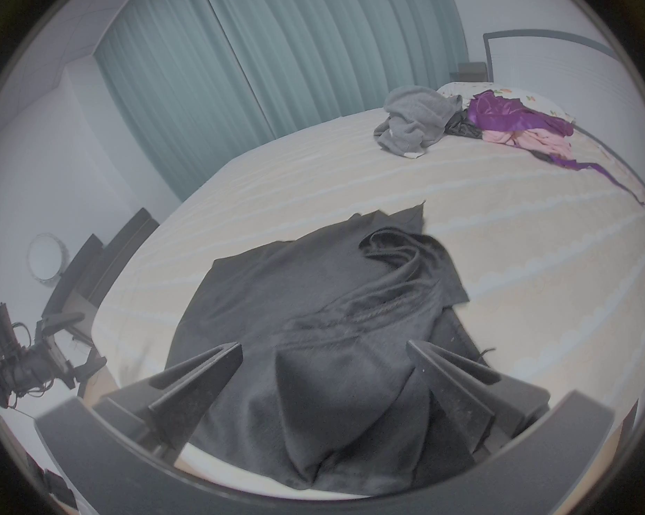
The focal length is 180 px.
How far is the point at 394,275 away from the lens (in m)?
0.14

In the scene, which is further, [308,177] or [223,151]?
[223,151]

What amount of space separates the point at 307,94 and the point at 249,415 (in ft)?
5.45

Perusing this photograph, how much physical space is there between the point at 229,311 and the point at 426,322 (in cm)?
18.4

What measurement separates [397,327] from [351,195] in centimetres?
20.8

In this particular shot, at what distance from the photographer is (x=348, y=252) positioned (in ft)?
0.58

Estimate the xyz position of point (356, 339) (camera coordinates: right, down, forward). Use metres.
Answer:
(0.023, 0.057, 0.118)

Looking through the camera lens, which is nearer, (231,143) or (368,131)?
(368,131)

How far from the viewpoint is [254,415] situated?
0.10 metres

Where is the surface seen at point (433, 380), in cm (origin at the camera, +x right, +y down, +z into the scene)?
(4.9, 5.4, 6.2)

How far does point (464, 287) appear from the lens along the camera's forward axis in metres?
0.12

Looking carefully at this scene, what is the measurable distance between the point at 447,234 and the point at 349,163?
10.56 inches

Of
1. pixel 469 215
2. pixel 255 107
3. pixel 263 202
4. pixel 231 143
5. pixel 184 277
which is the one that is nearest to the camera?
pixel 469 215

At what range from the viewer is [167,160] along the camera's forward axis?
152.5cm

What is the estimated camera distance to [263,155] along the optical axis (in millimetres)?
773

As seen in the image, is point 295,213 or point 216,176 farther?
point 216,176

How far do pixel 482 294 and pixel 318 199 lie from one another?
0.828 ft

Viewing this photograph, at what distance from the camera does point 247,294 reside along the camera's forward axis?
0.18 metres

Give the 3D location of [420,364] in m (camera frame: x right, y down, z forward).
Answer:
(0.048, 0.053, 0.074)

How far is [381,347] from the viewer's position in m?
0.11

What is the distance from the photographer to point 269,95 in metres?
1.08

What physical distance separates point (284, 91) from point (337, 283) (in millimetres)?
1601

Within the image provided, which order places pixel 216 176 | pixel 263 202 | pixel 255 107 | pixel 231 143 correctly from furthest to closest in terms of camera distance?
pixel 231 143 → pixel 255 107 → pixel 216 176 → pixel 263 202
